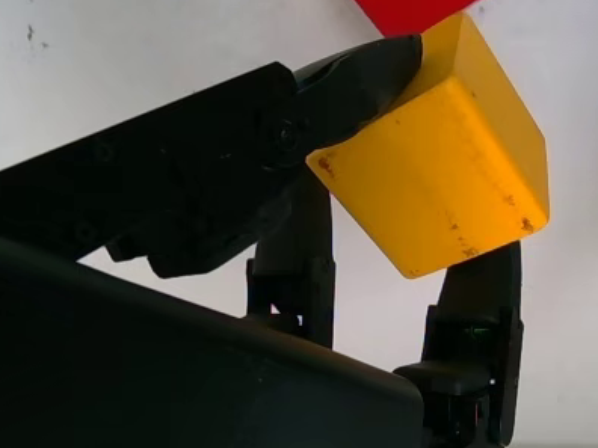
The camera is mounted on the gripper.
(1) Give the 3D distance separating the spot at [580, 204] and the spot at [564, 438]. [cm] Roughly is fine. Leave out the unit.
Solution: 56
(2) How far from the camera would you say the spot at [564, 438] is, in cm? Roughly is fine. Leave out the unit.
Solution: 82
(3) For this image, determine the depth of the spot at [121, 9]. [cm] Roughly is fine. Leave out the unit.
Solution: 28
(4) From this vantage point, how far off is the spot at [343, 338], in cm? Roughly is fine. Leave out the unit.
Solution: 53
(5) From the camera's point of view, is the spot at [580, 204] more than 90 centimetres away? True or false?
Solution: false
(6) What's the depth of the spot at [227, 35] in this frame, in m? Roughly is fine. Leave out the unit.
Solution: 0.30
